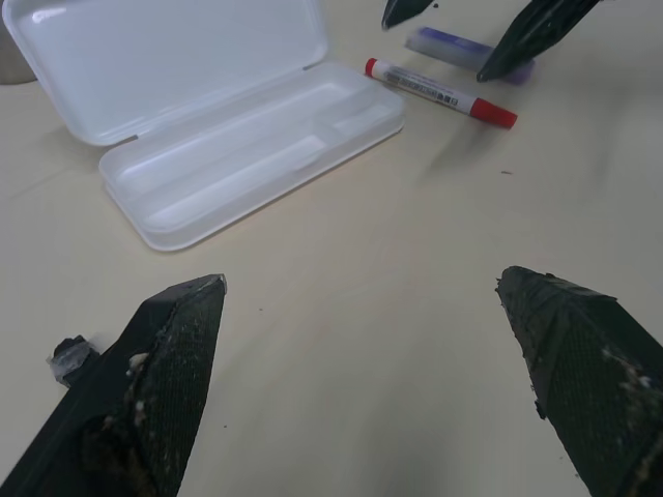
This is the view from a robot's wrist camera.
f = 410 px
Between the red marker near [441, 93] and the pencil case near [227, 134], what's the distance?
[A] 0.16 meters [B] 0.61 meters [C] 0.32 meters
[A] 0.16 meters
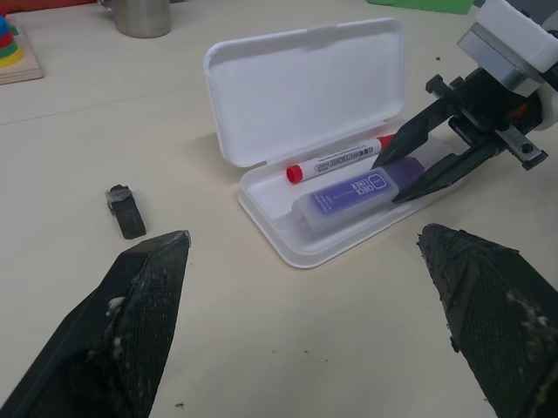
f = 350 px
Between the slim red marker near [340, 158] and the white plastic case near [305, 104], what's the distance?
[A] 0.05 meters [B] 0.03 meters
[A] 0.05 meters
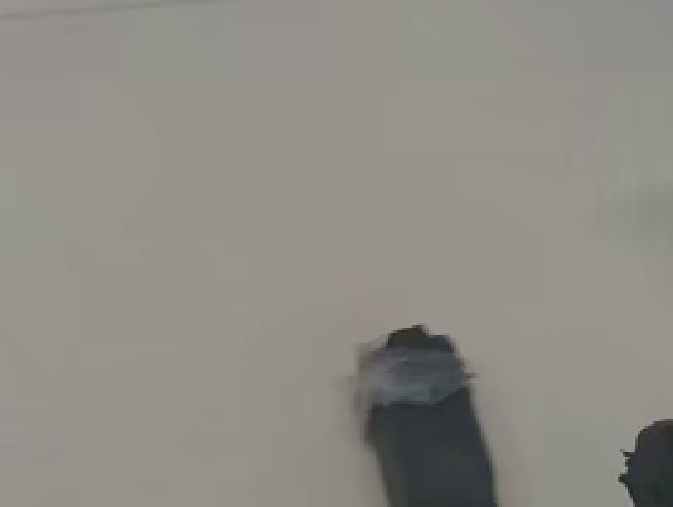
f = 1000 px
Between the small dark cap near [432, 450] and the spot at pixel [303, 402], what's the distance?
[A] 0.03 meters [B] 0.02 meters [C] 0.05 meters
[A] 0.03 meters
